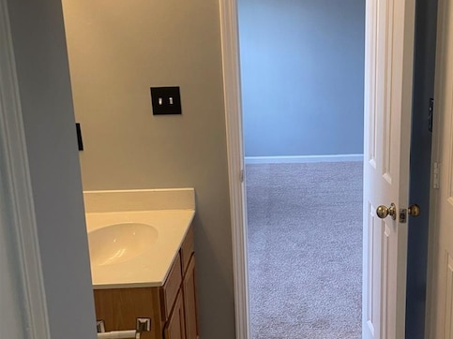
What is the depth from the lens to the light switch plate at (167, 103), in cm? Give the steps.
Edges: (151, 101), (181, 101)
True size across the line of sight ≈ 13.8 cm
Apparent size = 181 − 151 = 30 px
Focal length ≈ 550 px
Depth = focal length × true size ÷ apparent size = 550 × 13.8 ÷ 30 = 253.0 cm
